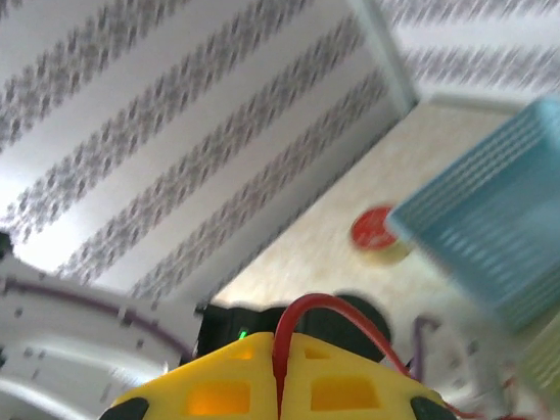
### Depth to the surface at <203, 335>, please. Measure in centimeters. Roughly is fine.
The surface at <203, 335> sits 33 centimeters from the camera.

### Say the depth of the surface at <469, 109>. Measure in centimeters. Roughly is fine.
From the lens, the surface at <469, 109> is about 78 centimeters away.

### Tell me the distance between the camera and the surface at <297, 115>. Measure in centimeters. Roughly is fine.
The surface at <297, 115> is at a depth of 84 centimeters.

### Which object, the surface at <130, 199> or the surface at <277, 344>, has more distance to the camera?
In this photo, of the surface at <130, 199> and the surface at <277, 344>, the more distant one is the surface at <130, 199>.

